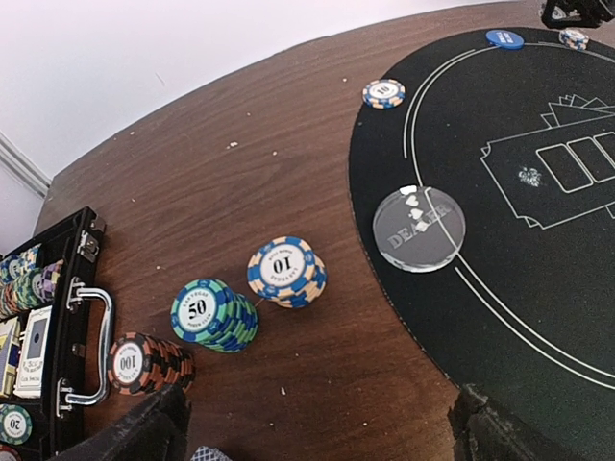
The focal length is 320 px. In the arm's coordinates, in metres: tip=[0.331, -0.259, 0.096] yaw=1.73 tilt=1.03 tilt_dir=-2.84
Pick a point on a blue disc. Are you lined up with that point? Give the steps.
Blue disc: at (504, 38)
Going straight down, the gripper lands at: (354, 417)
Error right in the image ≈ 0.217 m
Error up in the image ≈ 0.362 m
Image right, in the arm's axes = (cos(yaw), sin(yaw)) = (cos(1.73), sin(1.73)) = (-0.159, 0.987)
Image up, in the arm's axes = (-sin(yaw), cos(yaw)) = (-0.987, -0.159)
Move = error right × image right + error up × image up = 0.217 × (-0.159, 0.987) + 0.362 × (-0.987, -0.159) = (-0.392, 0.157) m
Goal = tip + move = (0.331, -0.259) + (-0.392, 0.157) = (-0.061, -0.102) m
Distance to move = √((-0.392)² + 0.157²) = 0.422 m
Lined up (within 0.02 m)? 0.422 ≥ 0.02, so no
